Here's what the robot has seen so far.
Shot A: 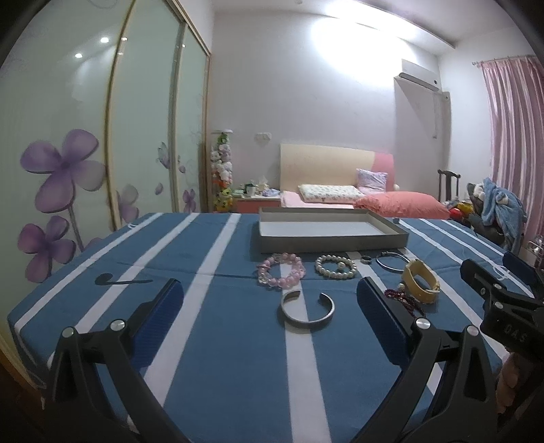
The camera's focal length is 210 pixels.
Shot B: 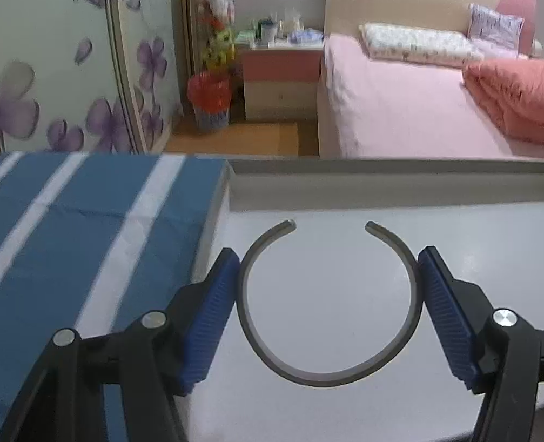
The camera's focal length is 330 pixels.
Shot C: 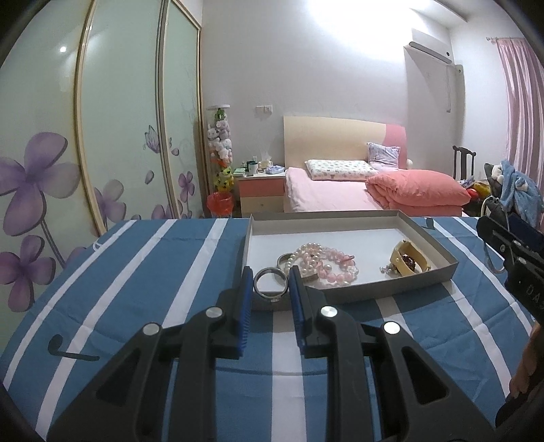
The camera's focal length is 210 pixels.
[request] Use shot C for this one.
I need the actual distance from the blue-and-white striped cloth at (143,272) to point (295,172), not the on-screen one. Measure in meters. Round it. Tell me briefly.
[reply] Roughly 1.9 m.
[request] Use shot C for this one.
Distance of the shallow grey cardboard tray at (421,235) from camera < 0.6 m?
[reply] yes
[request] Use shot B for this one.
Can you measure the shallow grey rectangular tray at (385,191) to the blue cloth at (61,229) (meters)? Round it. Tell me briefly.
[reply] Around 0.3 m, point to point.
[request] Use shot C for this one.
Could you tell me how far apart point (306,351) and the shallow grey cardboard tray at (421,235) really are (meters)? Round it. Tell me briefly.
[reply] ~0.4 m
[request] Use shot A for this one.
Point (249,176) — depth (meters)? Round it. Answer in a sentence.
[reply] It's about 2.4 m away.
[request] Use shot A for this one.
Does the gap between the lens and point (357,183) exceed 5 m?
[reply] no
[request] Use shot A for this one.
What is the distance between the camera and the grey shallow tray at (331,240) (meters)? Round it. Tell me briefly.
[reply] 0.4 m.
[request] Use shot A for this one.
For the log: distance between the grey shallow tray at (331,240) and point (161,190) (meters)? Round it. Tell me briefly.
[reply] About 1.4 m.
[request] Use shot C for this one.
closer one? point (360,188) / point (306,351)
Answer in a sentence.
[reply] Point (306,351) is closest.
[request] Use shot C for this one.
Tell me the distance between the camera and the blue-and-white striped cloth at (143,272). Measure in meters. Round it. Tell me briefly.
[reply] About 0.3 m from the camera.
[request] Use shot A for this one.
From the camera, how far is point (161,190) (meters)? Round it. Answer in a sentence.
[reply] It's 1.4 m away.
